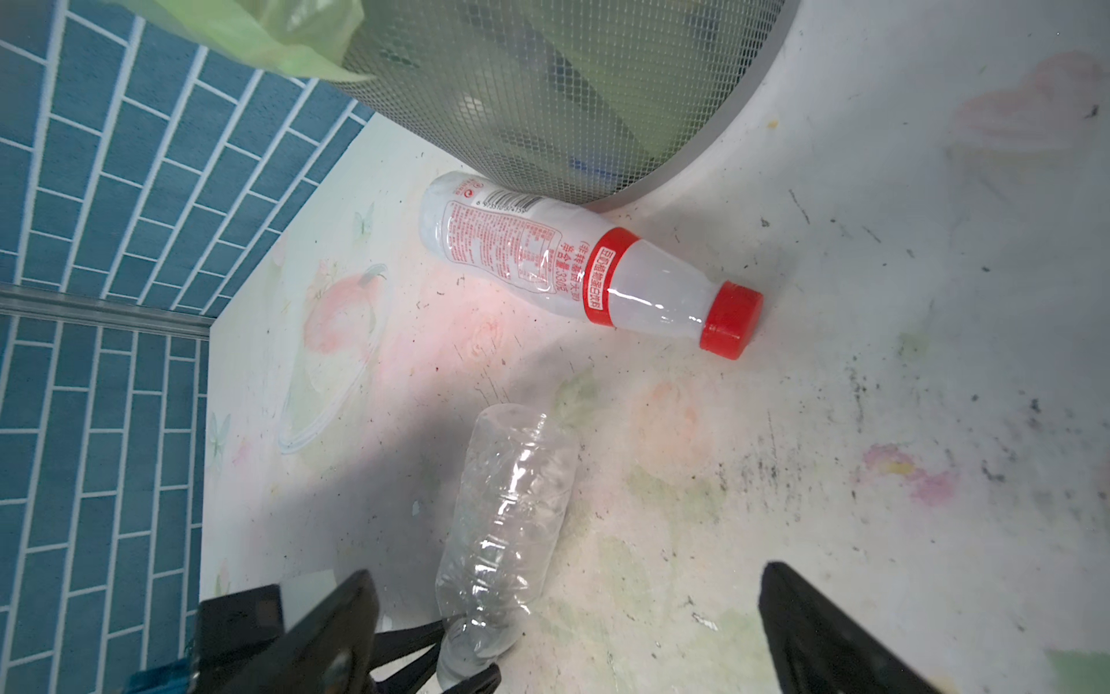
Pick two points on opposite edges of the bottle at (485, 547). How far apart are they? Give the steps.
Physical size ≈ 6.3 cm
Endpoints: (447, 538), (548, 563)
Size in pixels = √((548 − 447)² + (563 − 538)²) = 104 px
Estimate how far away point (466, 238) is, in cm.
22.7
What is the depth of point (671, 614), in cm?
19.3
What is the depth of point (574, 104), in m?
0.169
